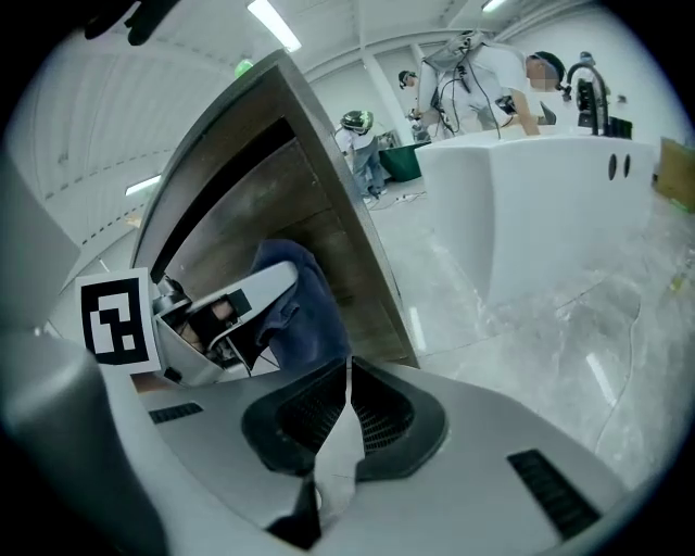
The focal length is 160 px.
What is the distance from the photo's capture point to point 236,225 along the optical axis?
0.585 ft

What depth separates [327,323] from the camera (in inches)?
7.36

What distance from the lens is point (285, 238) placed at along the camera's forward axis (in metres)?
0.189

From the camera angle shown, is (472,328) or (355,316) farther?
(472,328)

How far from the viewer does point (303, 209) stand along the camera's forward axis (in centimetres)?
16.8

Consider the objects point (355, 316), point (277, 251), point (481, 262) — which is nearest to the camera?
point (277, 251)

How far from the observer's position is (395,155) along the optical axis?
228.2cm

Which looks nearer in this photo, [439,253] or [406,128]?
[439,253]

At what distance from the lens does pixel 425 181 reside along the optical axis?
854 mm

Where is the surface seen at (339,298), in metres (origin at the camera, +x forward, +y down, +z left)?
(0.247, 0.032, 0.015)

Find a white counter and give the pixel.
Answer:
[544,197]

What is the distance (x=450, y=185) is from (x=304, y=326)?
2.392 feet

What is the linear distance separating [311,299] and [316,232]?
0.249ft

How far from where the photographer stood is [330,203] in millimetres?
164

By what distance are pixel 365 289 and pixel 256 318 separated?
0.485ft

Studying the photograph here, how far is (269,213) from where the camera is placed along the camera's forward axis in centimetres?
17.0

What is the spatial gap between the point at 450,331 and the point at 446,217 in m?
0.550

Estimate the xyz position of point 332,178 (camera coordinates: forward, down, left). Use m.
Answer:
(0.148, -0.097, 0.016)
